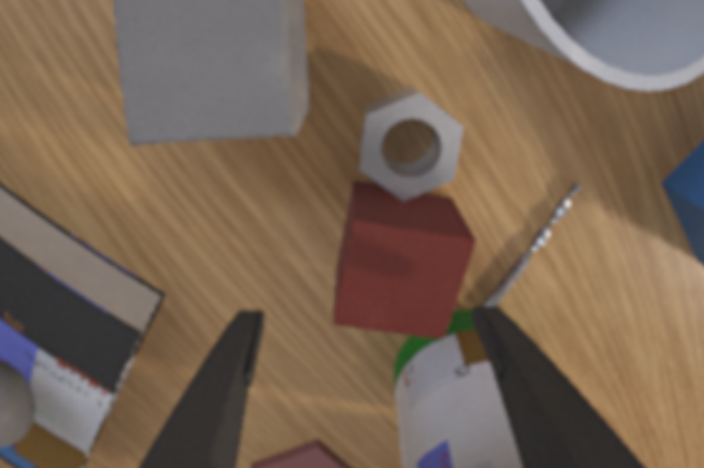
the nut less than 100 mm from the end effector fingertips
Yes.

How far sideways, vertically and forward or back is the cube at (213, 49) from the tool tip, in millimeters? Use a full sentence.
Relative to the gripper's fingertips, the cube at (213, 49) is positioned 41 mm left, 75 mm up and 6 mm forward.

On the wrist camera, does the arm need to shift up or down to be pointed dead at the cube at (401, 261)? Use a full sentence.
In the wrist camera image, pointing straight at the cube at (401, 261) requires the gripper to move up.

